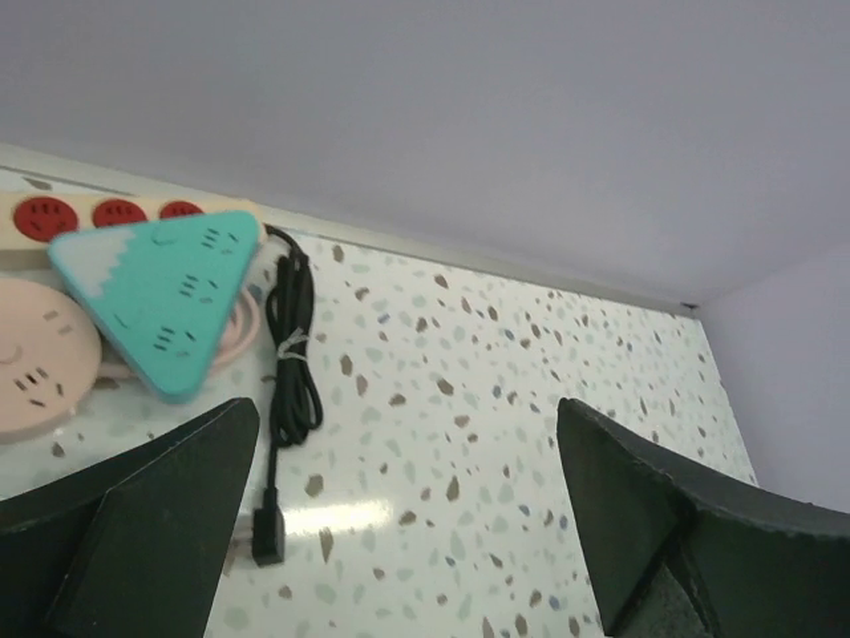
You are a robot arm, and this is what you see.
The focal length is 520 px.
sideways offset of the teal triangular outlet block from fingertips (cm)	18 to the left
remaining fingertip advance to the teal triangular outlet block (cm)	17
